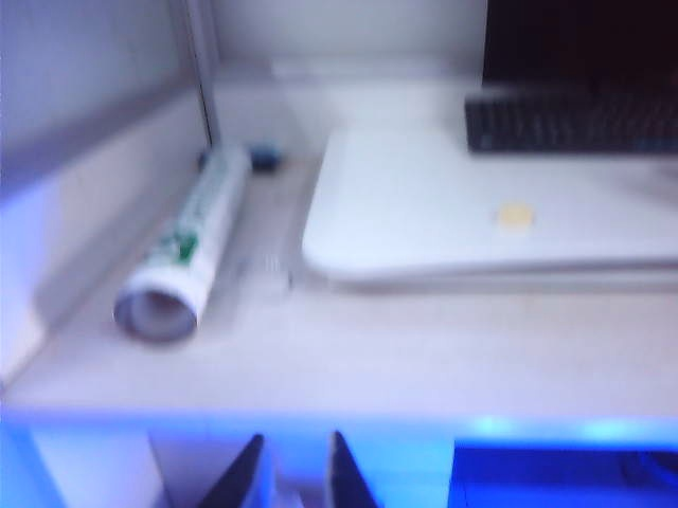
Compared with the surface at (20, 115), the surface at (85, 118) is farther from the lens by 3.8 in.
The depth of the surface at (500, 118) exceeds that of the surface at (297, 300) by 9.3 in.
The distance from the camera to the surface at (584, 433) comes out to 13.5 in.
